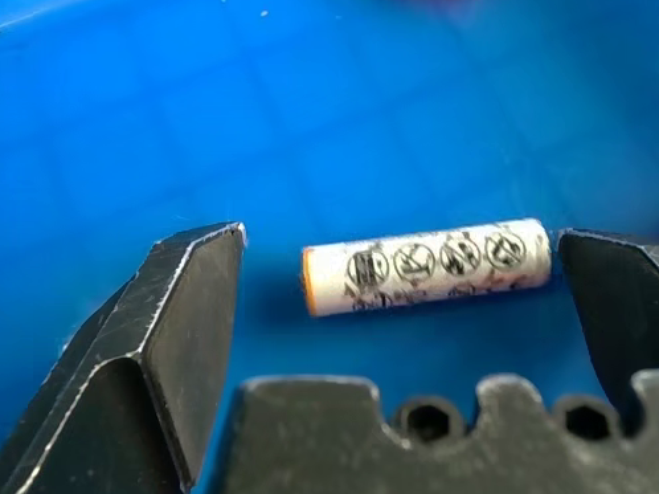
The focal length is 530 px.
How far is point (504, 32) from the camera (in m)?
0.133
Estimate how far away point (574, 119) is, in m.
0.125
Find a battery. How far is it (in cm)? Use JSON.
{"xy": [425, 266], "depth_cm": 10.1}
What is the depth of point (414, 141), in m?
0.125
